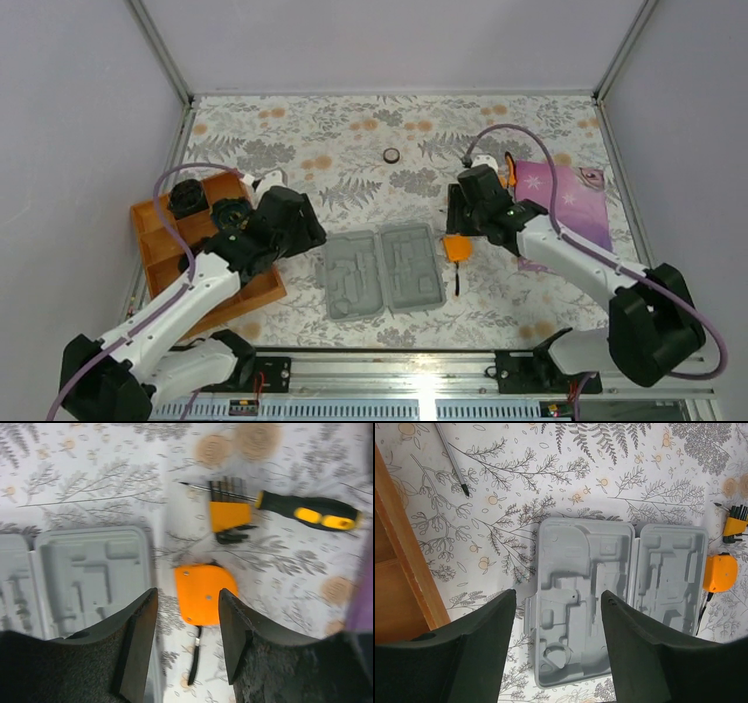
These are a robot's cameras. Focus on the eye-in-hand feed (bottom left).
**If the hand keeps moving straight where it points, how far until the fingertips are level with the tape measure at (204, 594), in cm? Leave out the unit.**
3.5

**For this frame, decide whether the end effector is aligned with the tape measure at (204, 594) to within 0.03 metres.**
No

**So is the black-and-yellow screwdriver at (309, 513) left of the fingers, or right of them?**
right

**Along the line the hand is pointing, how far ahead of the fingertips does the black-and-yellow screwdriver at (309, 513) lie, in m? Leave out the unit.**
0.071

